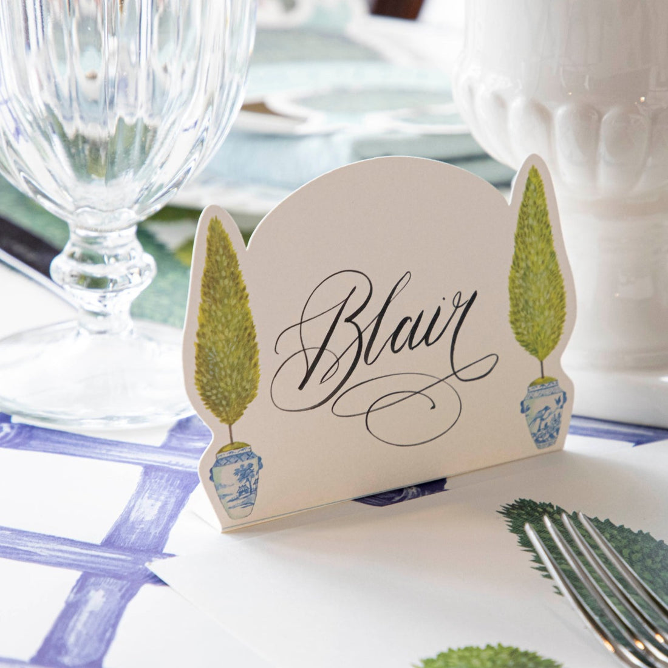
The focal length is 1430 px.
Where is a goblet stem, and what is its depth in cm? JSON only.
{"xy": [102, 277], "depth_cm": 37.5}
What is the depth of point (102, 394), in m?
0.375
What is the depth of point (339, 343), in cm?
31.6
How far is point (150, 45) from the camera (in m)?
0.348
